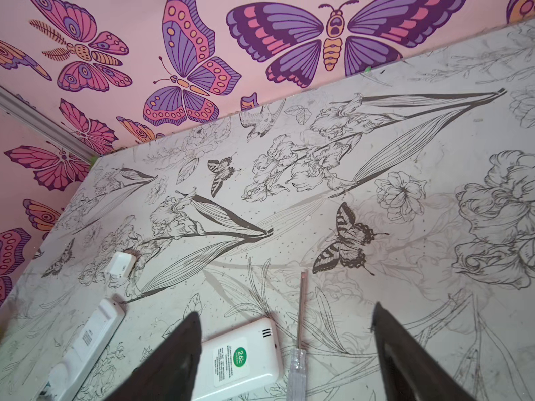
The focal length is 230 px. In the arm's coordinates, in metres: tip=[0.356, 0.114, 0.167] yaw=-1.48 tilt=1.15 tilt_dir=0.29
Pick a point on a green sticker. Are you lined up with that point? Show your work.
Green sticker: pixel (242, 358)
Where the gripper would land, going straight down: (350, 352)
Offset right in the image ≈ -0.108 m
Offset up in the image ≈ -0.002 m
Image right, in the arm's axes = (cos(yaw), sin(yaw)) = (cos(-1.48), sin(-1.48)) = (0.091, -0.996)
Image up, in the arm's axes = (-sin(yaw), cos(yaw)) = (0.996, 0.091)
Move = offset right × image right + offset up × image up = -0.108 × (0.091, -0.996) + (-0.002) × (0.996, 0.091) = (-0.012, 0.107) m
New position = tip + move = (0.356, 0.114) + (-0.012, 0.107) = (0.344, 0.221) m
Length of the move = √((-0.012)² + 0.107²) = 0.108 m
Lined up (within 0.02 m)? 0.108 ≥ 0.02, so no
